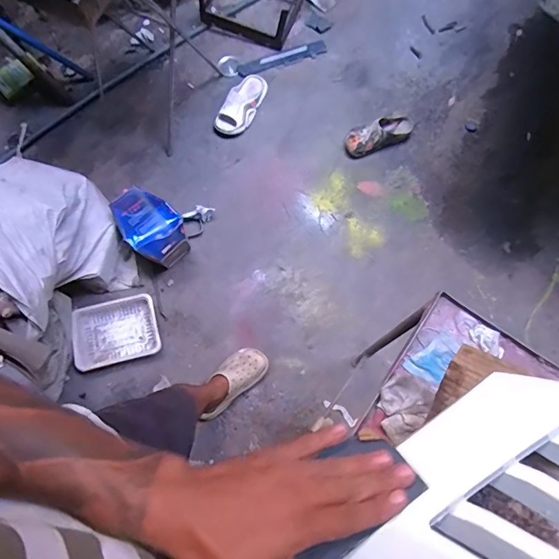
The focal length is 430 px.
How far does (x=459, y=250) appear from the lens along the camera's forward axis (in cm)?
146.2

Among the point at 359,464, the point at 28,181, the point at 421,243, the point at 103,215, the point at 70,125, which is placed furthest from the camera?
the point at 70,125

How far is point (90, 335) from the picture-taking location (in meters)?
1.331

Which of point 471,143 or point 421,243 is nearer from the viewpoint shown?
point 421,243

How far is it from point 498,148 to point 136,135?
4.416ft

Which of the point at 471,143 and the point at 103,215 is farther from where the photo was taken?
the point at 471,143

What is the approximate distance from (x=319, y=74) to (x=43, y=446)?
1.675 meters

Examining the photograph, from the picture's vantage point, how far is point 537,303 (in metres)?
1.398

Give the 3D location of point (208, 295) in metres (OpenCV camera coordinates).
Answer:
(-0.236, 0.051, 1.406)

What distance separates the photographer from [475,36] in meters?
1.754

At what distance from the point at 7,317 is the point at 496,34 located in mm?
2053

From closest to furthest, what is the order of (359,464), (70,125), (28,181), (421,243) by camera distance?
(359,464) → (28,181) → (421,243) → (70,125)

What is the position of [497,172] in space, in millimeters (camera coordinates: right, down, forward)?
(820, -402, 1604)

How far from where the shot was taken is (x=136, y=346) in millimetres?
1324

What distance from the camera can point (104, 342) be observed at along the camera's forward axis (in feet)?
4.375

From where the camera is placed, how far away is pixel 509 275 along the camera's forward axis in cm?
143.9

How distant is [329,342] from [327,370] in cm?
8.7

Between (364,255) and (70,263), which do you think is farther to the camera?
(364,255)

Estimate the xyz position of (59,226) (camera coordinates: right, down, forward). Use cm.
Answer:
(-58.1, -13.9, 112.6)

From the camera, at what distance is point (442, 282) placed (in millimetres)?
1392

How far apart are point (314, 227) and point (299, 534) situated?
4.022 ft

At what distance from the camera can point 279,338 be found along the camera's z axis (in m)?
1.344

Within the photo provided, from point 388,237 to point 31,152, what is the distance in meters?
1.310
